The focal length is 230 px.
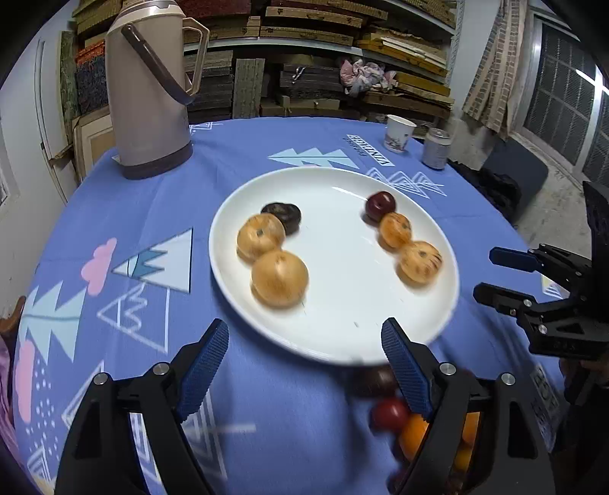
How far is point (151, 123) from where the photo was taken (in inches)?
10.82

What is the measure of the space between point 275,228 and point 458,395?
18.8 centimetres

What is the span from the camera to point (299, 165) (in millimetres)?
384

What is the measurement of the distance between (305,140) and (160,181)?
31.4 cm

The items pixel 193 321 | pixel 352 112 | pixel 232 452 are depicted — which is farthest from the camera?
pixel 352 112

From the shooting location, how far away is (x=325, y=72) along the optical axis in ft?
3.39

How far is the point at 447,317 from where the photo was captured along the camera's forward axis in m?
0.17

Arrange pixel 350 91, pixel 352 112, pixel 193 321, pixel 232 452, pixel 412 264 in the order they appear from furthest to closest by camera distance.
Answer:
pixel 352 112, pixel 350 91, pixel 412 264, pixel 193 321, pixel 232 452

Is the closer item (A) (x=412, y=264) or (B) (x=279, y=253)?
(B) (x=279, y=253)

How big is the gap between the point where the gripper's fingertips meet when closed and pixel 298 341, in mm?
32

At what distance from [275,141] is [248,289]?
14.74 inches

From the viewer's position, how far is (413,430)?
0.373 feet

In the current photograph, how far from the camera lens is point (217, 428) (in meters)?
0.13

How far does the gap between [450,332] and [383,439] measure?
0.13 meters

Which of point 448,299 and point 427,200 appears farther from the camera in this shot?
point 427,200

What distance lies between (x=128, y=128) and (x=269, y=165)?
0.27m

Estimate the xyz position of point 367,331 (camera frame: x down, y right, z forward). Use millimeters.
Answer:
(61, 52, 186)

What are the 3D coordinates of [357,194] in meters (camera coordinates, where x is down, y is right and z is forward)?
(-0.089, 0.072, 0.308)

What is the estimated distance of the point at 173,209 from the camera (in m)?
0.28

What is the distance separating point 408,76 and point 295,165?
1.37 metres

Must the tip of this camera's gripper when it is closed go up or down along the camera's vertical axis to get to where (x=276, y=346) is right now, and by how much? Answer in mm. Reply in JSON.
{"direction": "down", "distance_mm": 35}

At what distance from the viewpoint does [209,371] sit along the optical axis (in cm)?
8.9

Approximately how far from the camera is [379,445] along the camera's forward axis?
127mm

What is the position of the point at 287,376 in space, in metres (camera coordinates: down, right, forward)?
(0.089, -0.014, 0.162)

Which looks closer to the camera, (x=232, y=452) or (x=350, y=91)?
(x=232, y=452)

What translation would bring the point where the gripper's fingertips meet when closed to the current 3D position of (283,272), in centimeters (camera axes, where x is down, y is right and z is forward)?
(-2.5, -1.6, 4.4)

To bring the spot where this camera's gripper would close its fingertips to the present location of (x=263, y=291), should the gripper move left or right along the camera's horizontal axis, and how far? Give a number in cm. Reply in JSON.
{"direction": "left", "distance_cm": 3.2}
